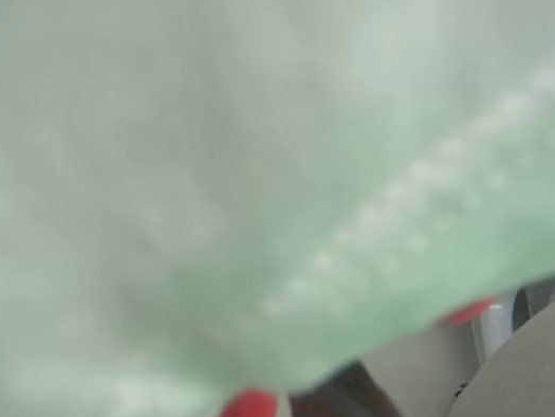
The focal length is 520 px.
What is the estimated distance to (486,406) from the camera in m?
0.437

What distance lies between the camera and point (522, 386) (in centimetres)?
40.1

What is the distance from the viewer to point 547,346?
15.98 inches

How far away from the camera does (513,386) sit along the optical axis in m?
0.415

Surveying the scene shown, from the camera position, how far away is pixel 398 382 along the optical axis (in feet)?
2.233
